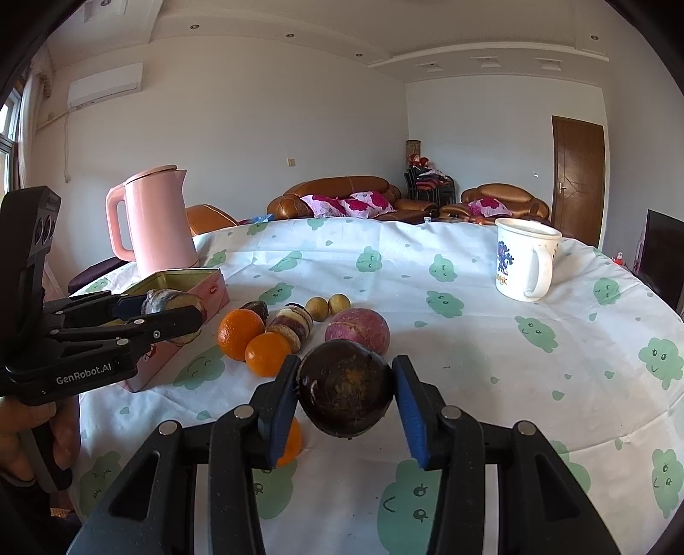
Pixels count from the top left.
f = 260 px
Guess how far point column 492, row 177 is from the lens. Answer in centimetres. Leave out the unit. 336.2
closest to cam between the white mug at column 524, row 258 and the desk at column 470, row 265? white mug
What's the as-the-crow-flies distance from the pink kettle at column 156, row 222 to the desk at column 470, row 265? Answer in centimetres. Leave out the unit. 56.3
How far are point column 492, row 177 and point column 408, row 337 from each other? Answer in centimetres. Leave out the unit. 428.4
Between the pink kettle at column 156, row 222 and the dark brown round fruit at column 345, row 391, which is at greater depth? pink kettle
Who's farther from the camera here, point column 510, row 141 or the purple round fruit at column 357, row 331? point column 510, row 141
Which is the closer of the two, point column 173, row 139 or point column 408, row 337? point column 408, row 337
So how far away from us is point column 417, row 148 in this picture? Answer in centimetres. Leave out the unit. 407.0
